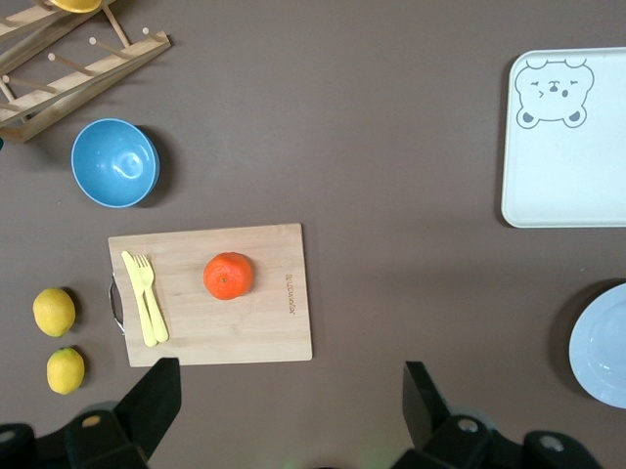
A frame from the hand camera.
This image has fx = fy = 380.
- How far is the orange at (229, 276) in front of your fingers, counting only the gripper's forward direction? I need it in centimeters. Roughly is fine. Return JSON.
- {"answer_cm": 41}
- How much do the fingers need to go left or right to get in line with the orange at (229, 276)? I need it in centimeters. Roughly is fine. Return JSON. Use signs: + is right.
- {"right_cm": -12}
